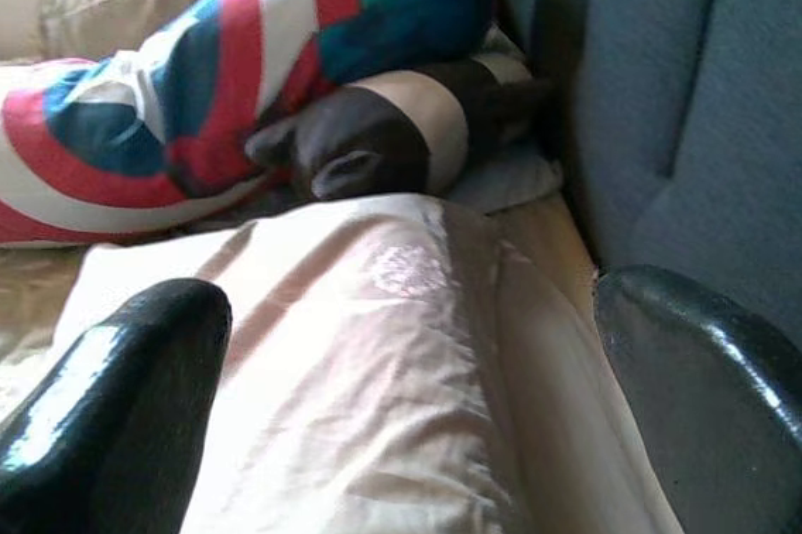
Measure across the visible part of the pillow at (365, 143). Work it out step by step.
Actual span ≈ 32.0 cm
Edge pixels: (260, 164), (536, 109)
Span in pixels = √((536 − 260)² + (164 − 109)²) = 281 px
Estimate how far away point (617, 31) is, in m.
0.44
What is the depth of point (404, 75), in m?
0.58
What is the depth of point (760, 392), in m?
0.06
